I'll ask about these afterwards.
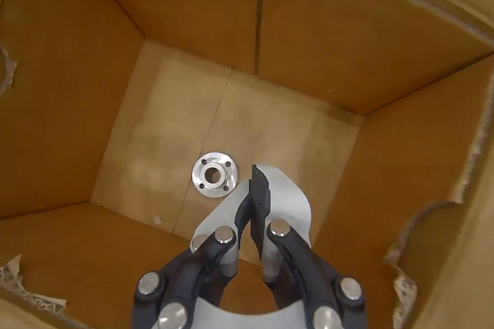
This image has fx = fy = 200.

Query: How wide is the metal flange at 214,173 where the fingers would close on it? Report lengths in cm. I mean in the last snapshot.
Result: About 5.5 centimetres
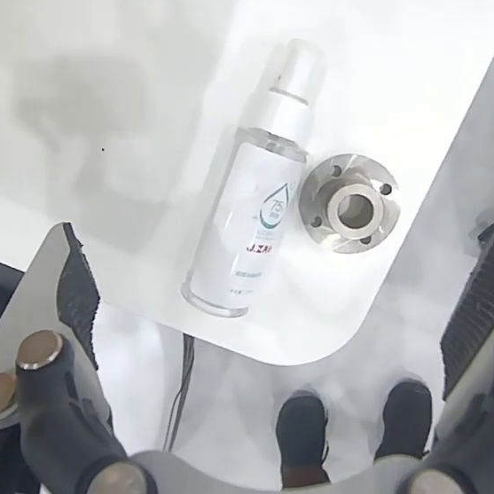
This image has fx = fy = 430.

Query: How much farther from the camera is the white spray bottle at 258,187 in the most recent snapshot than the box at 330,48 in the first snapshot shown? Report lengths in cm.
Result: 6.0 centimetres
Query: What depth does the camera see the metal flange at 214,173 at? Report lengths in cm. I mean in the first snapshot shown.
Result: About 24.6 centimetres
